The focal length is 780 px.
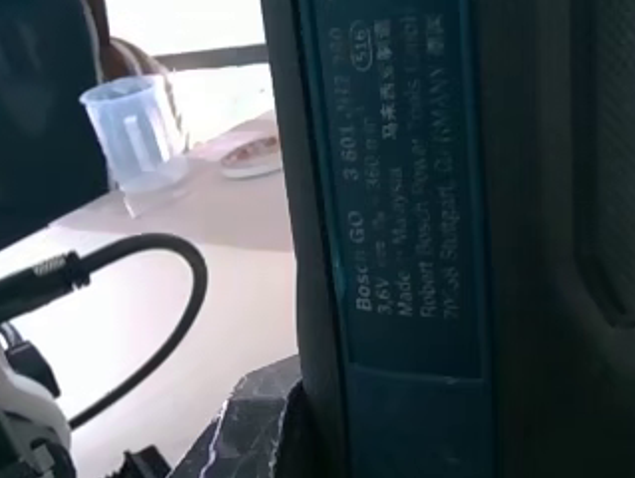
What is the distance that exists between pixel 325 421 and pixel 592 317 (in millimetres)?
26

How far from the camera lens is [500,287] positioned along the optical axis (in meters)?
0.060

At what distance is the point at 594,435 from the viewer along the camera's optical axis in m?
0.063

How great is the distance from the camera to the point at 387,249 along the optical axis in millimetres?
63

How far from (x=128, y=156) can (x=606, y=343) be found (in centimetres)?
74.0

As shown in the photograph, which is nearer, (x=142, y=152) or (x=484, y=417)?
(x=484, y=417)

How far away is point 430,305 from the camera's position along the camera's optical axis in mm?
62

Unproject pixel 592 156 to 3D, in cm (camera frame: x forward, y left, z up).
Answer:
(5.9, -2.1, 0.6)

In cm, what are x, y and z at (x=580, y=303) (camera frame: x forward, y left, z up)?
(6.0, -2.1, -0.5)

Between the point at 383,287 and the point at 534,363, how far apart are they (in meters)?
0.014

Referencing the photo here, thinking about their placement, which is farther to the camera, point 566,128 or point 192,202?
point 192,202

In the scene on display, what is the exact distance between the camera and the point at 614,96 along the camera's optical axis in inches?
2.30

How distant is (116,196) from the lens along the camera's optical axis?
2.646ft

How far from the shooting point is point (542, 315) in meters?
0.060

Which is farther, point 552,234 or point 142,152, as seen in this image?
point 142,152

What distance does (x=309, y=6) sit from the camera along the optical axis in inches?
2.48

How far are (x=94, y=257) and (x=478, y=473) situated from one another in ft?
0.617

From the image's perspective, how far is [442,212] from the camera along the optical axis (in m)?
0.060

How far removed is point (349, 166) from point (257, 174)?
0.699 metres

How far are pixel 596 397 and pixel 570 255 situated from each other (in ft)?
0.042

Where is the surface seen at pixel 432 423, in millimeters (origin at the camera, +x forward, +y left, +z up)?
(64, -10, -15)
